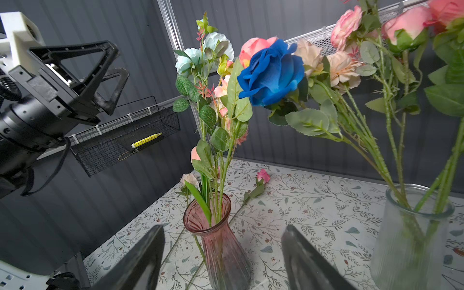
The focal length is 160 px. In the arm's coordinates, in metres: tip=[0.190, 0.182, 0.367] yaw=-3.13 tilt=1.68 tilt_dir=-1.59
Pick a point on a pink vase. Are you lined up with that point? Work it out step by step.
Pink vase: pixel (228, 263)
Where the gripper would land if it went straight down: below the image
Offset right in the image ≈ -0.051 m
Offset up in the image ≈ 0.160 m
Image right, in the arm's axes = (cos(yaw), sin(yaw)) = (cos(-3.13), sin(-3.13)) = (-1.000, -0.012)
Image up, in the arm's axes = (-sin(yaw), cos(yaw)) = (0.012, -1.000)
Move = offset right × image right + offset up × image up = -0.051 × (-1.000, -0.012) + 0.160 × (0.012, -1.000) = (0.053, -0.159) m
New position = tip + move = (0.190, 0.182) + (0.053, -0.159) = (0.243, 0.023) m
Distance to move = √(0.053² + (-0.159)²) = 0.168 m
Lined up (within 0.02 m)? 0.168 ≥ 0.02, so no
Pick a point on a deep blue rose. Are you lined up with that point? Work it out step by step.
Deep blue rose: pixel (273, 76)
Where the gripper would land if it went straight down: below the image
Offset right in the image ≈ 0.073 m
Offset up in the image ≈ 0.109 m
Image right, in the arm's axes = (cos(yaw), sin(yaw)) = (cos(-3.13), sin(-3.13)) = (-1.000, -0.012)
Image up, in the arm's axes = (-sin(yaw), cos(yaw)) = (0.012, -1.000)
Move = offset right × image right + offset up × image up = 0.073 × (-1.000, -0.012) + 0.109 × (0.012, -1.000) = (-0.072, -0.110) m
New position = tip + move = (0.190, 0.182) + (-0.072, -0.110) = (0.118, 0.072) m
Distance to move = √((-0.072)² + (-0.110)²) = 0.131 m
Lined up (within 0.02 m)? 0.131 ≥ 0.02, so no
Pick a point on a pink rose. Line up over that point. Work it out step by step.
Pink rose: pixel (348, 22)
Where the gripper would land if it went straight down: below the image
Offset right in the image ≈ 0.257 m
Offset up in the image ≈ 0.258 m
Image right, in the arm's axes = (cos(yaw), sin(yaw)) = (cos(-3.13), sin(-3.13)) = (-1.000, -0.012)
Image up, in the arm's axes = (-sin(yaw), cos(yaw)) = (0.012, -1.000)
Move = offset right × image right + offset up × image up = 0.257 × (-1.000, -0.012) + 0.258 × (0.012, -1.000) = (-0.254, -0.261) m
New position = tip + move = (0.190, 0.182) + (-0.254, -0.261) = (-0.064, -0.079) m
Distance to move = √((-0.254)² + (-0.261)²) = 0.364 m
Lined up before the move (within 0.02 m)? 0.364 ≥ 0.02, so no
